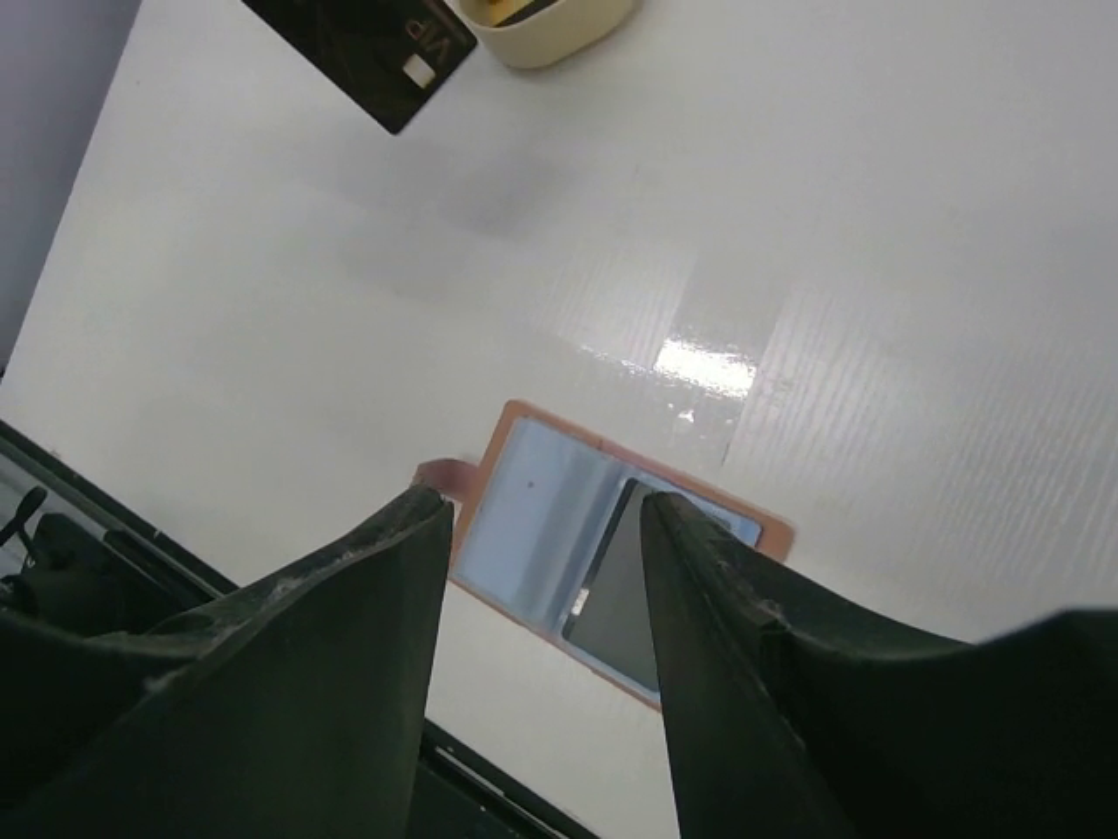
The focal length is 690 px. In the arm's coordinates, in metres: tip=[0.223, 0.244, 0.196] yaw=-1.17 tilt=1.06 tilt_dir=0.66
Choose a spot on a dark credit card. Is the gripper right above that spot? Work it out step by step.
Dark credit card: pixel (390, 53)
Spot straight below the gripper: (714, 506)
Gap right in the image: about -0.101 m
Gap up in the image: about 0.180 m
Image right, in the arm's axes = (cos(yaw), sin(yaw)) = (cos(-1.17), sin(-1.17)) = (0.390, -0.921)
Image up, in the arm's axes = (-sin(yaw), cos(yaw)) = (0.921, 0.390)
Move = gap right * image right + gap up * image up = -0.101 * (0.390, -0.921) + 0.180 * (0.921, 0.390) = (0.126, 0.163) m
Goal = tip + move = (0.223, 0.244) + (0.126, 0.163) = (0.349, 0.407) m
Length of the move = sqrt(0.126^2 + 0.163^2) = 0.206 m
Lined up (within 0.02 m)? 0.206 >= 0.02, so no
